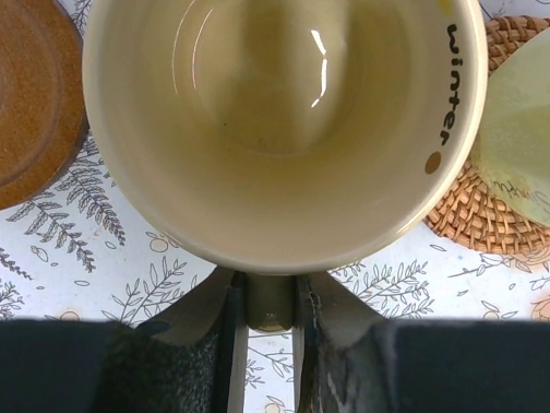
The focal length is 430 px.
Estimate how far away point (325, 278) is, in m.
0.105
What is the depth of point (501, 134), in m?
0.145
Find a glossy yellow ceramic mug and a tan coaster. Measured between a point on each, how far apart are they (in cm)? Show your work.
Glossy yellow ceramic mug: at (285, 80), depth ~ 14.0 cm
Tan coaster: at (3, 126), depth ~ 17.7 cm
Difference across the image ~ 11.7 cm
Depth difference = 17.7 - 14.0 = 3.7 cm
Total distance = sqrt(difference across the image**2 + depth difference**2) = sqrt(11.7**2 + 3.7**2) = 12.3 cm
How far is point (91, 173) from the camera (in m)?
0.189
